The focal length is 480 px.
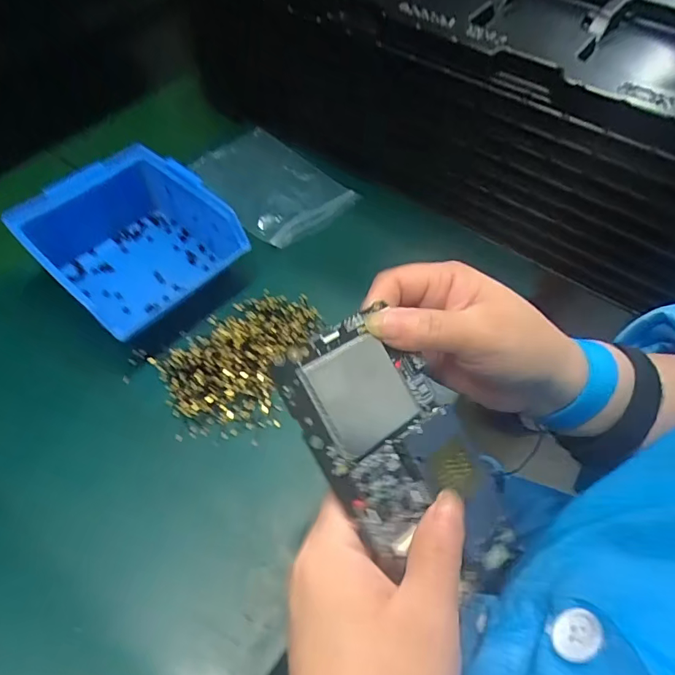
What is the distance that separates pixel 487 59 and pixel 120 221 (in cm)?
32.1

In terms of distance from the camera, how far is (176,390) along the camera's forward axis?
0.34 meters

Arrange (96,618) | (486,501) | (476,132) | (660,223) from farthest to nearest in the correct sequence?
(476,132) > (660,223) > (96,618) > (486,501)

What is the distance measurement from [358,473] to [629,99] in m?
0.29

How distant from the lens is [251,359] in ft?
1.14

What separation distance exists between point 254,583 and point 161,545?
6.1 cm

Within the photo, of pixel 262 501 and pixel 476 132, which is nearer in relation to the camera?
pixel 262 501

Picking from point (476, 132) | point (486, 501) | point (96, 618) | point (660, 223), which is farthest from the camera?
point (476, 132)

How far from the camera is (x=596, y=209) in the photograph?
1.149 ft

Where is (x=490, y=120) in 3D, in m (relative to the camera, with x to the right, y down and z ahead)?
(0.113, -0.161, 0.353)

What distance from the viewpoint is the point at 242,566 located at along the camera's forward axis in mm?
279

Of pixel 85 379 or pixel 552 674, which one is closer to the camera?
pixel 552 674

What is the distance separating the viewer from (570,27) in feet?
1.65

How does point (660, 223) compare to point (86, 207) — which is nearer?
point (660, 223)

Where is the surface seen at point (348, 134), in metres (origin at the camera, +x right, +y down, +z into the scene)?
(0.011, -0.195, 0.457)

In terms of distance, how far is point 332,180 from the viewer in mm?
455

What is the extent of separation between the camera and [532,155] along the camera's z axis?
13.80 inches

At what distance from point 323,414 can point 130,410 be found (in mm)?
204

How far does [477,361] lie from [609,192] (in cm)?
21.1

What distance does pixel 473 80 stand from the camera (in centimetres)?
33.6

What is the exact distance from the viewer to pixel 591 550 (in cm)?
20.5

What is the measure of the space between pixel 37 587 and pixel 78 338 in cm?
16.9

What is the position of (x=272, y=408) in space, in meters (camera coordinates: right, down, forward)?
(-0.046, 0.050, 0.335)
